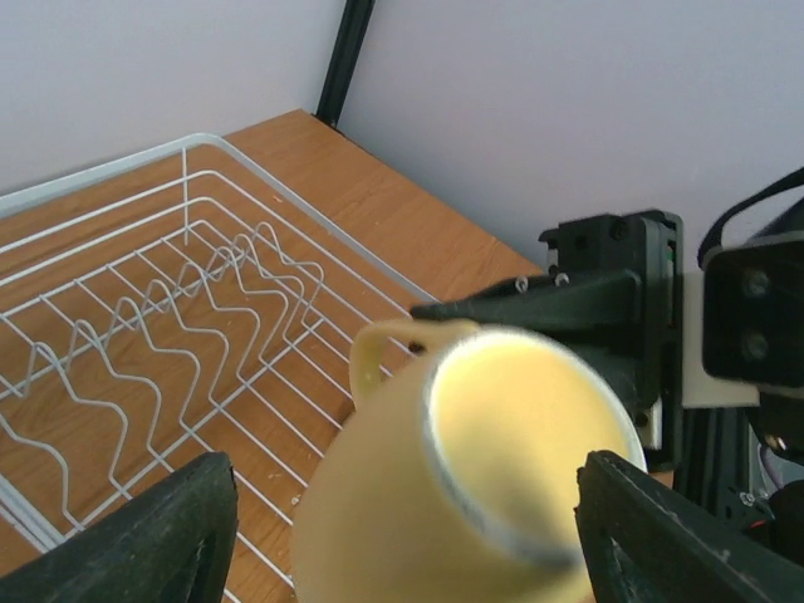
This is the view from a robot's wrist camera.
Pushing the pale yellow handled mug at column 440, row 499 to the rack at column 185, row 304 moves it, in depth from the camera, farther
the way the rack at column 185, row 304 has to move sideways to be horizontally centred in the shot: right.
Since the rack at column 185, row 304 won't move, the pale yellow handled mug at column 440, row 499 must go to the left in the image to meet it.
